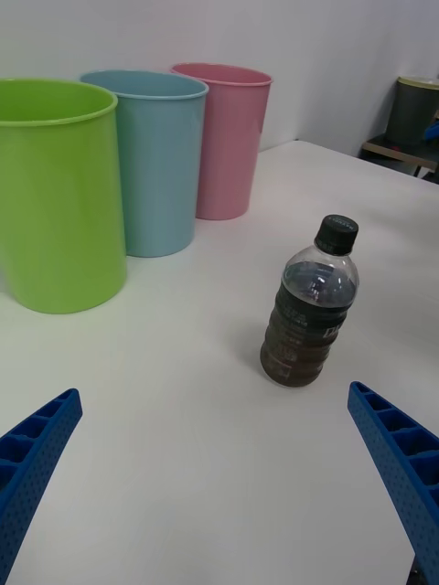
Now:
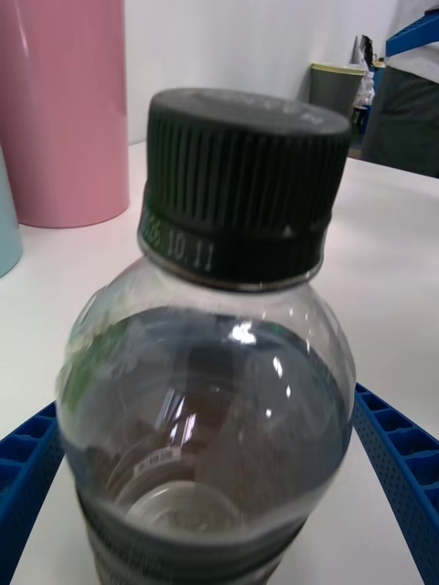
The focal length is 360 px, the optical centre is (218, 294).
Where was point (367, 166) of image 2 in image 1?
[426, 185]
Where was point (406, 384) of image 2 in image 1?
[404, 324]
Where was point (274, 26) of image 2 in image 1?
[365, 52]
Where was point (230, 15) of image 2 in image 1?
[328, 53]
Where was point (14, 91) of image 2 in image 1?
[205, 145]
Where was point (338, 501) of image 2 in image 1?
[356, 359]
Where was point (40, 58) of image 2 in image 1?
[223, 130]
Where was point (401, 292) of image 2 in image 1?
[419, 280]
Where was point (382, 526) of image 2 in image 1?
[374, 370]
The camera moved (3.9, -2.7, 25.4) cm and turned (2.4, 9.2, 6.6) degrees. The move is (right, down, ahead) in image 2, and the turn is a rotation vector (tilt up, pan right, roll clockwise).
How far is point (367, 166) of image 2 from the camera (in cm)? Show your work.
Same point in image 1: (426, 185)
Lens distortion: small
Without the rotation = (426, 185) rotated by (-2.4, -9.2, -6.6) degrees = (342, 190)
Shift in x = 342 - 367 = -25 px
Pixels from centre = 342 - 218 = 124 px
Depth = (focal length * move right - pixels from centre * move ahead) / shift = (360 * 3.9 - 124 * 25.4) / (-25) = (1404 - 3149.6) / (-25) = -1745.6 / (-25) = 69.8 cm
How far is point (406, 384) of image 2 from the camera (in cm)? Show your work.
Same point in image 1: (404, 324)
Lens distortion: small
Without the rotation = (404, 324) rotated by (-2.4, -9.2, -6.6) degrees = (339, 320)
Shift in x = 339 - 406 = -67 px
Pixels from centre = 339 - 218 = 121 px
Depth = (focal length * move right - pixels from centre * move ahead) / shift = (360 * 3.9 - 121 * 25.4) / (-67) = (1404 - 3073.4) / (-67) = -1669.4 / (-67) = 24.9 cm
